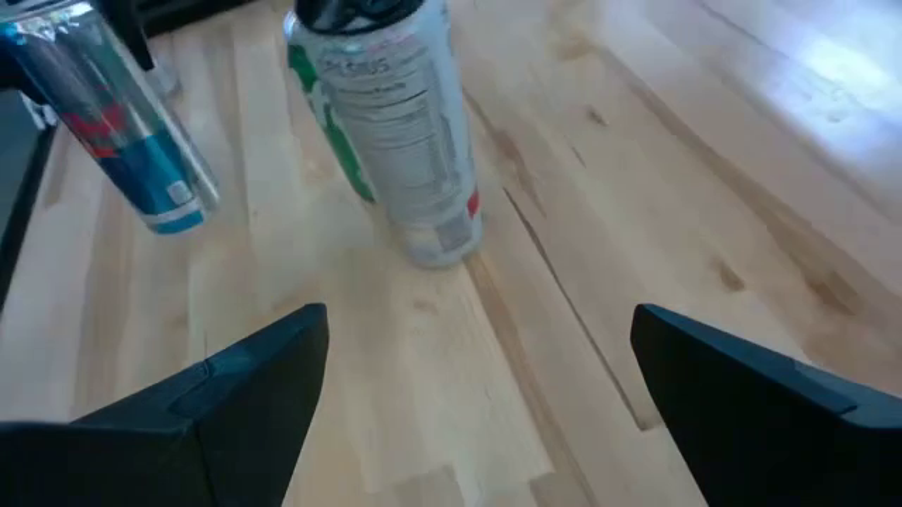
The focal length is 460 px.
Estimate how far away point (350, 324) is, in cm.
27.1
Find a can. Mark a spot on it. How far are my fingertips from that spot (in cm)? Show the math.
Where the fingertips would meet: at (494, 329), depth ≈ 10.9 cm
Can: at (66, 49), depth ≈ 22.1 cm
Forward = object depth − fingertip depth = 22.1 − 10.9 = 11.2 cm
Right of the fingertips ≈ -19.7 cm
Down from the fingertips ≈ -11.7 cm
Straight-line distance = √(forward² + right² + down²) = √(11.2² + (-19.7)² + (-11.7)²) = 25.5 cm
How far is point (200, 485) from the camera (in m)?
0.06
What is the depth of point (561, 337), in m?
0.24
